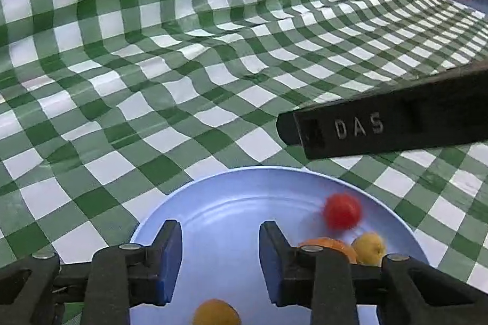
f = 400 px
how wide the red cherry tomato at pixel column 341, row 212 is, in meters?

0.029 meters

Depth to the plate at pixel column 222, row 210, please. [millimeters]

288 millimeters

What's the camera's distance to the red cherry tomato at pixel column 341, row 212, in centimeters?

27.3 centimeters

